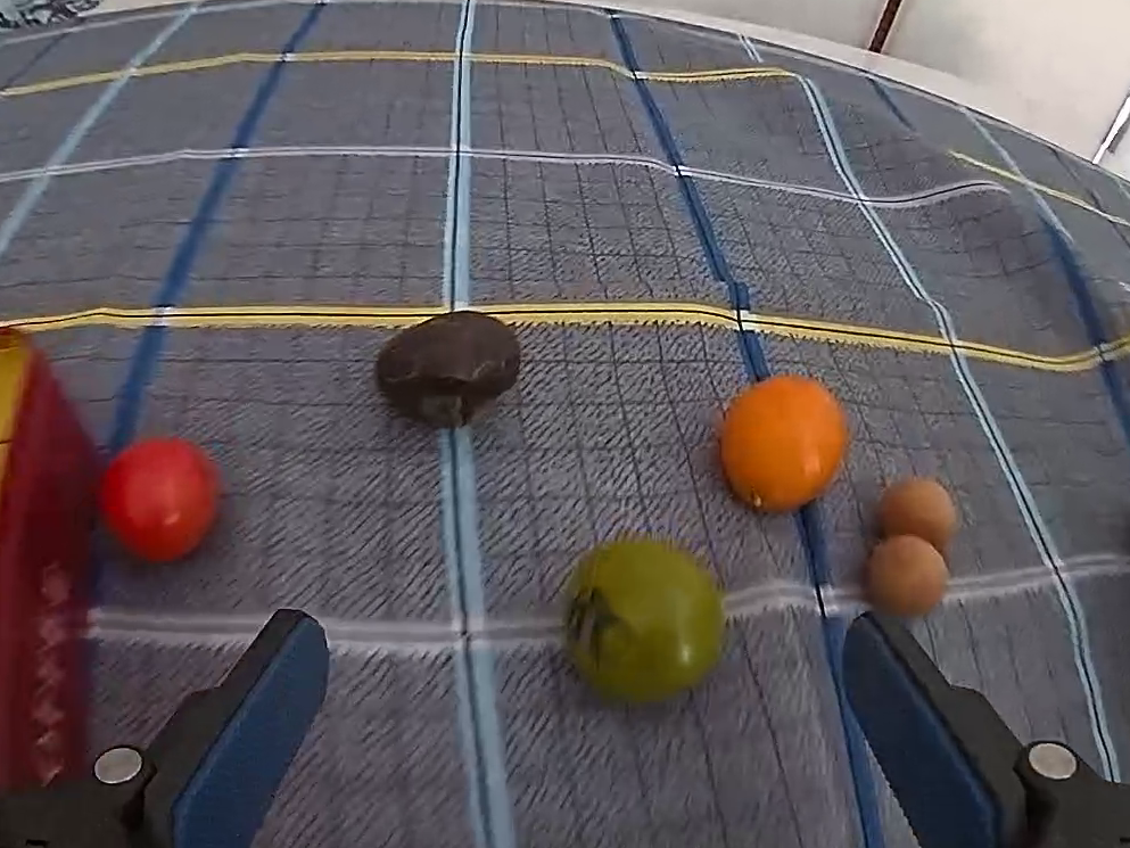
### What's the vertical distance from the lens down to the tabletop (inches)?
6.4 inches

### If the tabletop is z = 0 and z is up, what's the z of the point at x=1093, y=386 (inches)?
0.0 inches

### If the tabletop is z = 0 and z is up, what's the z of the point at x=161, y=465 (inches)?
0.9 inches

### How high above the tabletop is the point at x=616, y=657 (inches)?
1.0 inches

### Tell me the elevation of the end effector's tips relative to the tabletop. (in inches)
1.6 inches

